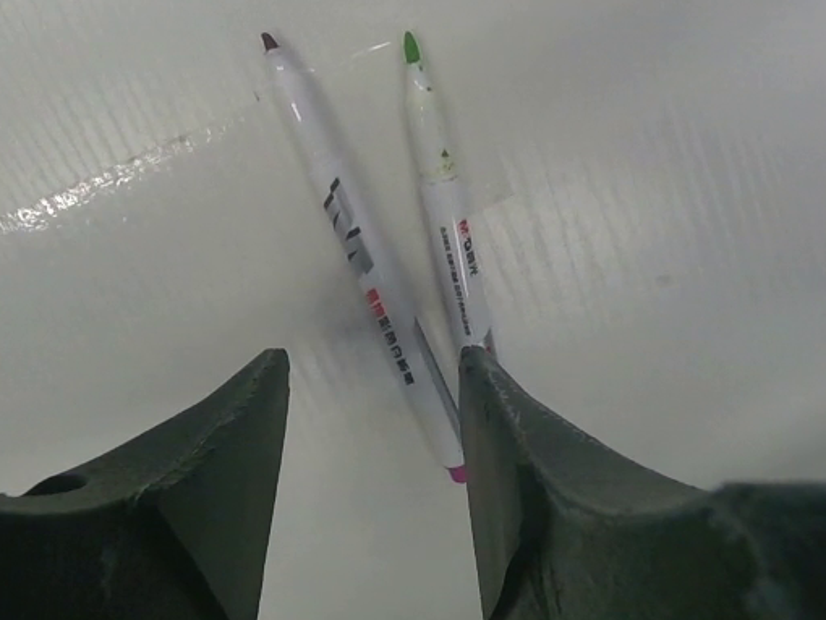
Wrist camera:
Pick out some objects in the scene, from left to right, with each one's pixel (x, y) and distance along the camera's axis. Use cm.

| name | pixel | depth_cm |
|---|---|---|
| white marker pen | [384, 285] | 16.6 |
| green tip marker | [412, 50] | 15.0 |
| white marker pen | [444, 199] | 15.7 |

